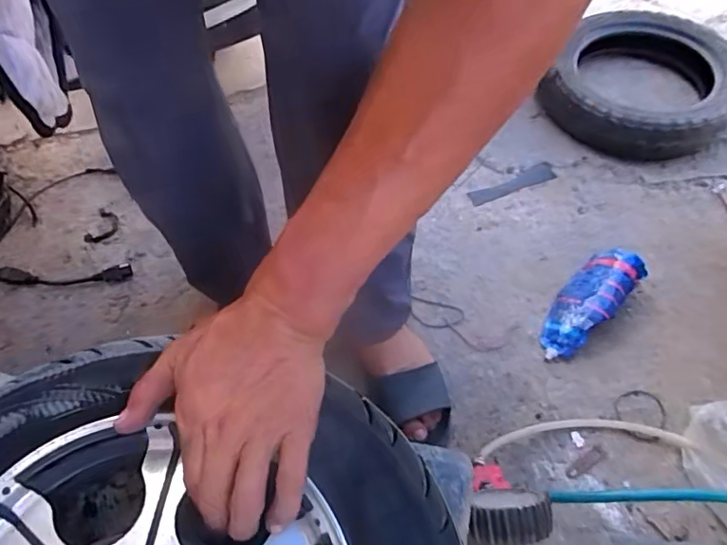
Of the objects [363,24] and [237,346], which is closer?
[237,346]

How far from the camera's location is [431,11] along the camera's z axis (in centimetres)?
30.2

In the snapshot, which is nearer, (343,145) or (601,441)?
(343,145)

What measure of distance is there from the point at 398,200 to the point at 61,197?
0.990 metres

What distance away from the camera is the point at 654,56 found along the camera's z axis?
4.355ft

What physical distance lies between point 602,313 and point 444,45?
2.371 feet

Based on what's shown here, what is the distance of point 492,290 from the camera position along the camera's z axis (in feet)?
3.290

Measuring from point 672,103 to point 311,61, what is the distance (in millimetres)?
1024

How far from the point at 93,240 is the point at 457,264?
67.5 cm

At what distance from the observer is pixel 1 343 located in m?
0.906

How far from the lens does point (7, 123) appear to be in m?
1.192

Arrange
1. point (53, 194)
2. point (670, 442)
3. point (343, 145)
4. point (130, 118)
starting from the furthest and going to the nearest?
point (53, 194), point (670, 442), point (130, 118), point (343, 145)

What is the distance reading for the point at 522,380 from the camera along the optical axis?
2.906 ft

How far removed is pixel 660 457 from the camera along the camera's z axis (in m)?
0.816

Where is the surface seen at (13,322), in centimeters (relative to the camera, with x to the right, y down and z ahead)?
(-60.9, 8.8, 93.3)

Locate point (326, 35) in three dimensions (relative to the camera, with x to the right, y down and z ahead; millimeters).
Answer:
(-33, -184, 483)

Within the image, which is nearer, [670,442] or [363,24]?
[363,24]

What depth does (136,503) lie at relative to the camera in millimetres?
391

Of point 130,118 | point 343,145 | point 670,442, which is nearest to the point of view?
point 343,145

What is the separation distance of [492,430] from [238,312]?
586mm

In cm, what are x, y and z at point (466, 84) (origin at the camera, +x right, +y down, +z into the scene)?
(4.8, -8.8, 29.4)

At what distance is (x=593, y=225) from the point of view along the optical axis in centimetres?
109.5

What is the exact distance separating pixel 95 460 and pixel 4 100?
115.0cm
